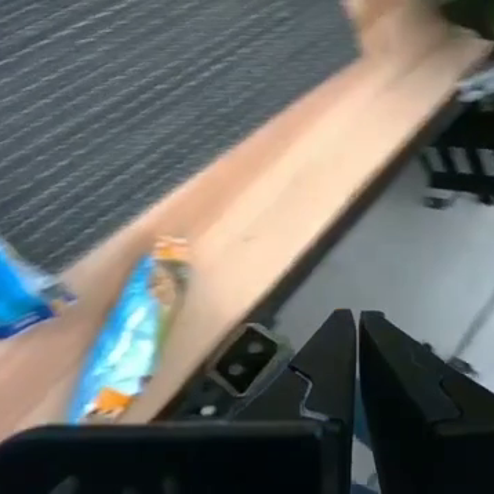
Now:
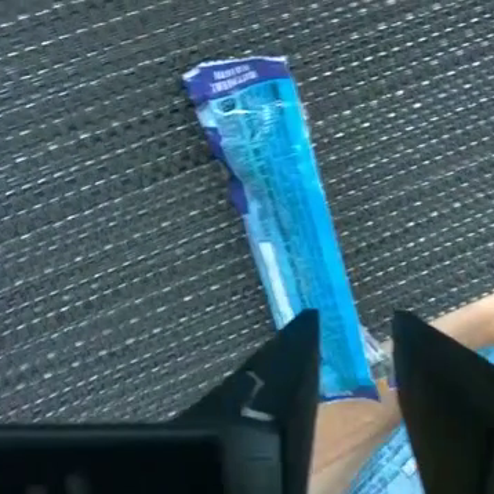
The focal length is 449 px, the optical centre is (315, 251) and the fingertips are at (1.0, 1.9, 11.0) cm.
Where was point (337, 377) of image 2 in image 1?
[6, 305]
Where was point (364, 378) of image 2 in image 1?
[33, 299]
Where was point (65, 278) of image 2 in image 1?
out of view
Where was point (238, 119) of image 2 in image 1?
out of view
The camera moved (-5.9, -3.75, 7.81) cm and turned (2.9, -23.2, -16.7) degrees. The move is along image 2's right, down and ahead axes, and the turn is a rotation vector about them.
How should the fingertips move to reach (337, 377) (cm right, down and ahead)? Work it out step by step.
Match in image 1: (6, 305)
Lens distortion: small
Without the rotation = (6, 305) rotated by (-2.9, 23.2, 16.7) degrees = (218, 265)
Shift in x = 218 - 337 = -119 px
Pixels from centre = 218 - 315 = -97 px
Depth = (focal length * move right - pixels from centre * move ahead) / shift = (449 * (-5.9) - (-97) * 7.81) / (-119) = (-2649.1 - (-757.57)) / (-119) = -1891.53 / (-119) = 15.9 cm
Right of the camera = (x - centre x) * depth / focal length = (337 - 315) * 15.9 / 449 = 0.8 cm
Down from the camera = (y - centre y) * depth / focal length = (377 - 251) * 15.9 / 449 = 4.5 cm
Offset = (right, down, depth) - fingertips = (0.8, 4.5, 15.9) - (1.0, 1.9, 11.0) = (-0.2, 2.6, 4.9) cm
Would the fingertips close on that exact spot? no
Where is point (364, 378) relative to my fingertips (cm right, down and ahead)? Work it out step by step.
Match in image 1: (33, 299)
Lens distortion: small
Without the rotation = (33, 299) rotated by (-2.9, 23.2, 16.7) degrees = (238, 266)
Shift in x = 238 - 364 = -126 px
Pixels from centre = 238 - 315 = -77 px
Depth = (focal length * move right - pixels from centre * move ahead) / shift = (449 * (-5.9) - (-77) * 7.81) / (-126) = (-2649.1 - (-601.37)) / (-126) = -2047.73 / (-126) = 16.3 cm
Right of the camera = (x - centre x) * depth / focal length = (364 - 315) * 16.3 / 449 = 1.8 cm
Down from the camera = (y - centre y) * depth / focal length = (378 - 251) * 16.3 / 449 = 4.6 cm
Offset = (right, down, depth) - fingertips = (1.8, 4.6, 16.3) - (1.0, 1.9, 11.0) = (0.8, 2.7, 5.3) cm
Would the fingertips close on that exact spot? no
